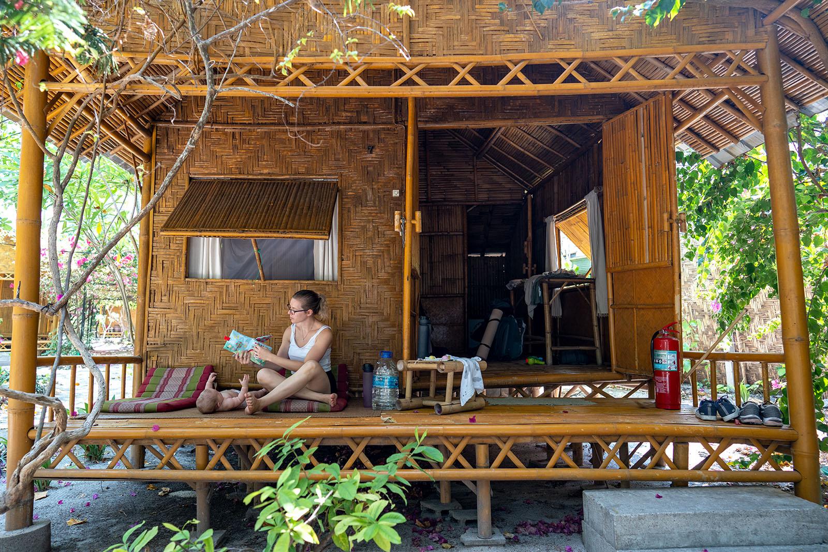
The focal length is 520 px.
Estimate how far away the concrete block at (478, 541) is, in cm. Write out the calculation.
Edges: (460, 537), (505, 537)
True size across the line of sight ≈ 30.2 cm
Apparent size = 505 - 460 = 45 px
Depth = focal length × true size / apparent size = 520 × 30.2 / 45 = 349.0 cm
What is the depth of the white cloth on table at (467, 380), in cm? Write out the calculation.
Edges: (451, 355), (462, 405)
True size across the line of sight ≈ 41.6 cm
Apparent size = √((462 - 451)² + (405 - 355)²) = 51 px
Depth = focal length × true size / apparent size = 520 × 41.6 / 51 = 424.2 cm
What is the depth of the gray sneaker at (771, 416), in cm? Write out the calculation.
Edges: (769, 401), (769, 426)
True size across the line of sight ≈ 17.6 cm
Apparent size = 426 - 401 = 25 px
Depth = focal length × true size / apparent size = 520 × 17.6 / 25 = 366.1 cm
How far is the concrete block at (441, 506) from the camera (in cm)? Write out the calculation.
Edges: (420, 507), (462, 507)
True size across the line of sight ≈ 32.3 cm
Apparent size = 462 - 420 = 42 px
Depth = focal length × true size / apparent size = 520 × 32.3 / 42 = 399.9 cm
